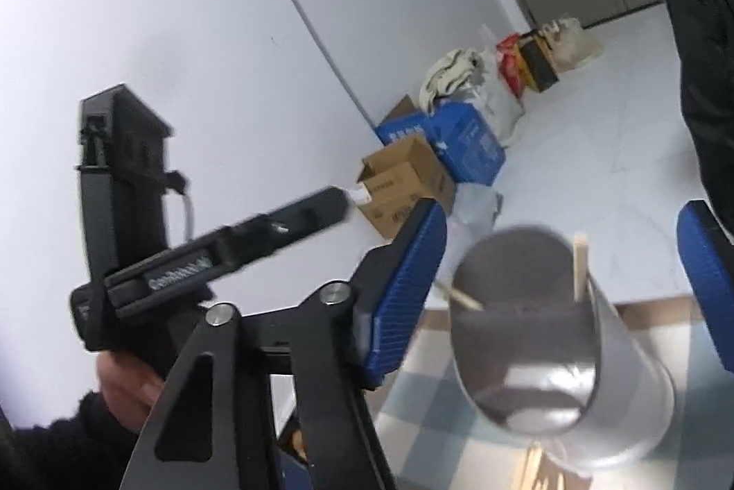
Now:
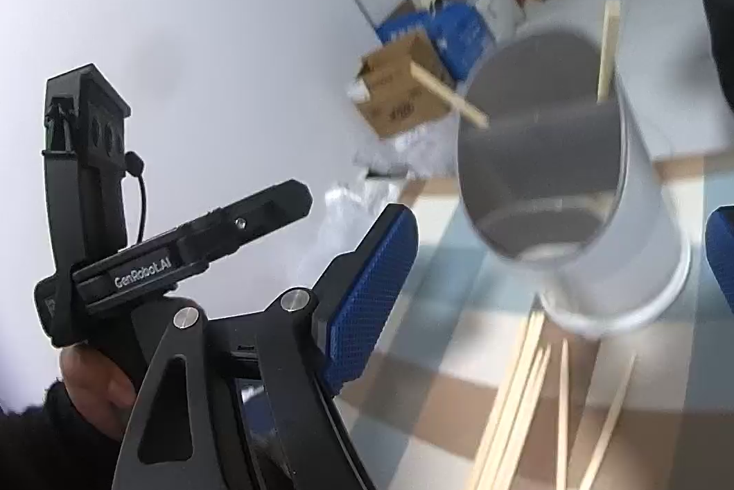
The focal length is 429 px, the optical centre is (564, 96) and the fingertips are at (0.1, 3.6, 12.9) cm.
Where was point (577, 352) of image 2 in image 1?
[572, 485]
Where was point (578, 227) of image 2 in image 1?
[563, 401]
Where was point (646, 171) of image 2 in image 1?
[625, 337]
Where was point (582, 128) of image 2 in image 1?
[561, 322]
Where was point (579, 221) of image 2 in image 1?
[563, 398]
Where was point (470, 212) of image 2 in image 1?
[464, 382]
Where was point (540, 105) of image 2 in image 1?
[523, 299]
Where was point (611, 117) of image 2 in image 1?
[586, 316]
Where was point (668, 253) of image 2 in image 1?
[652, 407]
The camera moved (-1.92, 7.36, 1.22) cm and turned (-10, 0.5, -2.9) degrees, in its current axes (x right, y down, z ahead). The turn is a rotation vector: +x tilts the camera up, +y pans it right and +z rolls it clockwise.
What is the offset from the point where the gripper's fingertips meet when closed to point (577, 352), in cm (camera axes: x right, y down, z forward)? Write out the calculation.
In image 1: (572, 485)
Lens distortion: too large to triangulate
Estimated depth ≈ 26.0 cm
Right of the camera ≈ 1.0 cm
Down from the camera ≈ 17.8 cm
From the fingertips = (right, down, depth) - fingertips = (1.0, 17.8, 26.0) - (0.1, 3.6, 12.9) = (0.9, 14.2, 13.1) cm
Between the fingers? no
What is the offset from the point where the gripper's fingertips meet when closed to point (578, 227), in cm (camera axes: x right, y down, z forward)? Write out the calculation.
In image 1: (563, 401)
Lens distortion: too large to triangulate
Estimated depth ≈ 22.1 cm
Right of the camera ≈ 0.8 cm
Down from the camera ≈ 7.0 cm
From the fingertips = (right, down, depth) - fingertips = (0.8, 7.0, 22.1) - (0.1, 3.6, 12.9) = (0.7, 3.4, 9.2) cm
Between the fingers? no
